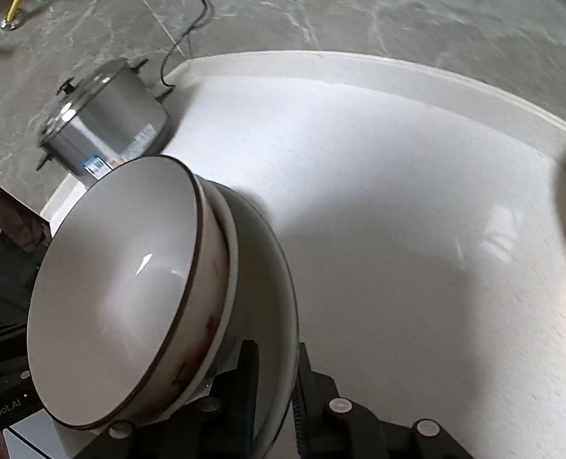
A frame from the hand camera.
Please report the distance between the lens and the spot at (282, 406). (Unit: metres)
About 0.082 metres.
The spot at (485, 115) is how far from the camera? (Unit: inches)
Maybe 11.6 inches.
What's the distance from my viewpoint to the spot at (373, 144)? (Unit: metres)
Looks like 0.347 metres.
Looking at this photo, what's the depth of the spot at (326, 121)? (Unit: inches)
It's 15.8 inches away.
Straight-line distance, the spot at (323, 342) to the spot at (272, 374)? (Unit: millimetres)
Approximately 162 millimetres.
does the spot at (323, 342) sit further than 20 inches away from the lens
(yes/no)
No.
